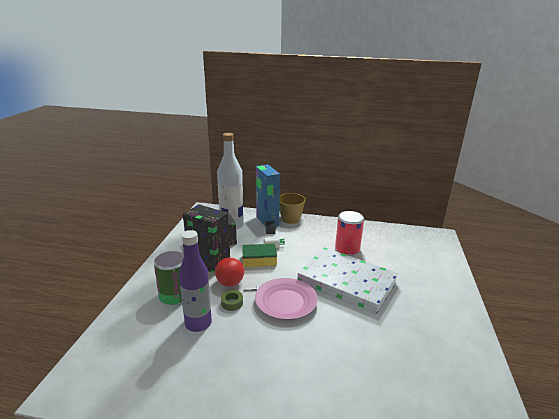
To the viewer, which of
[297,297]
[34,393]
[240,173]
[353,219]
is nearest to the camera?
[34,393]

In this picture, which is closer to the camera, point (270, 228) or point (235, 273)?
point (235, 273)

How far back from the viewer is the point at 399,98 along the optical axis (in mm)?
1321

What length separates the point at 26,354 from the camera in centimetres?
183.5

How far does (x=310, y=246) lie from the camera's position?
118.2 cm

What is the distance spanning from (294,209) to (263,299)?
1.291ft

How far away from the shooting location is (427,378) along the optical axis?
770 mm

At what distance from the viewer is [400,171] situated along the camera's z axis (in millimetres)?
1432

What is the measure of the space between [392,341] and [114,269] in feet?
6.577

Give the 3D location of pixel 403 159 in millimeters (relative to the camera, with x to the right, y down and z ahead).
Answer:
(441, -178, 1411)

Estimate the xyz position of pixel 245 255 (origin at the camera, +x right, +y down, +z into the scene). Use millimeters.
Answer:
(-91, 125, 1069)

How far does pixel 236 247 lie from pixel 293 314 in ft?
1.093

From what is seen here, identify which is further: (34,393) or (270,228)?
(270,228)

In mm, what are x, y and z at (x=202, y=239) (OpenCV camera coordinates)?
(-197, 77, 1023)

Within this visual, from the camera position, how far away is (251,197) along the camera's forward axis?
159.9cm

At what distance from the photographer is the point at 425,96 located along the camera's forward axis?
1303 millimetres

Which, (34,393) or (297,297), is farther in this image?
(297,297)

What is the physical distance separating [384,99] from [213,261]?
0.785 metres

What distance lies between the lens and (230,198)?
1.209 meters

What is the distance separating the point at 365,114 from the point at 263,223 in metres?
0.517

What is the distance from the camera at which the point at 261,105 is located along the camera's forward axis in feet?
4.662

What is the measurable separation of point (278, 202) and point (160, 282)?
0.469 meters

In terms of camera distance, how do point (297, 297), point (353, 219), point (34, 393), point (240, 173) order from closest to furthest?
point (34, 393) → point (297, 297) → point (353, 219) → point (240, 173)
